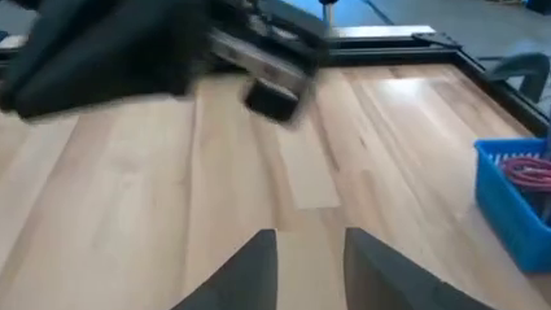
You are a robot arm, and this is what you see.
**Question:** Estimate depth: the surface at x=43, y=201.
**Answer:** 37.5 cm

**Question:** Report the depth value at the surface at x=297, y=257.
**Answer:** 32.5 cm

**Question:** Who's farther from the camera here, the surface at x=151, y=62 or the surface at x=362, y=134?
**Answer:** The surface at x=362, y=134

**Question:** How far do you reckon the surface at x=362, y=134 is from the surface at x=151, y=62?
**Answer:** 32.8 cm

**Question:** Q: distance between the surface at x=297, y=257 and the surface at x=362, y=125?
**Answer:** 22.1 cm

